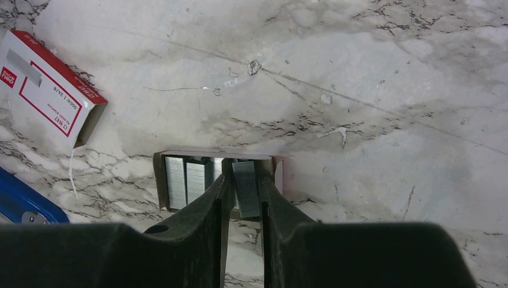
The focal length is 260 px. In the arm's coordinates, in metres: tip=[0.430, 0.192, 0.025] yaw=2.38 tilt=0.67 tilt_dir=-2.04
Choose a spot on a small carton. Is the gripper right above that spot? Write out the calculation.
Small carton: pixel (64, 102)
Where the gripper would land: (246, 178)
Offset right in the image ≈ -0.114 m
Offset up in the image ≈ 0.043 m
Image right, in the arm's axes = (cos(yaw), sin(yaw)) = (cos(2.38), sin(2.38)) = (-0.724, 0.690)
Image up, in the arm's axes = (-sin(yaw), cos(yaw)) = (-0.690, -0.724)
Move = offset right × image right + offset up × image up = -0.114 × (-0.724, 0.690) + 0.043 × (-0.690, -0.724) = (0.053, -0.110) m
Target = tip + move = (0.430, 0.192) + (0.053, -0.110) = (0.483, 0.082) m
Length of the move = √(0.053² + (-0.110)²) = 0.122 m
Lined up (within 0.02 m)? 0.122 ≥ 0.02, so no
